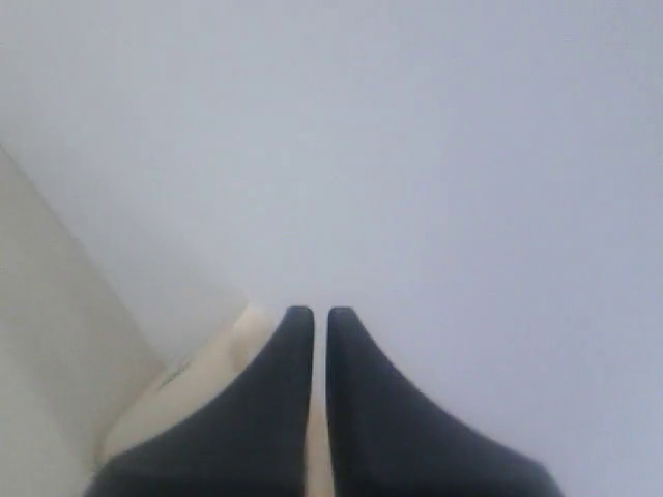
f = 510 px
The surface at (61, 172) appears at a camera distance of 0.646 metres.
Relative to the camera, the surface at (487, 313) sits at a depth of 0.640 metres.
Of the surface at (298, 384) and the surface at (572, 67), the one with the larger depth is the surface at (572, 67).
The distance between the lens and the surface at (39, 298) is 0.532 metres.
Looking through the camera, the surface at (373, 49) is about 0.596 metres away.
The z-distance from the camera to the surface at (63, 345) is 0.521 metres.
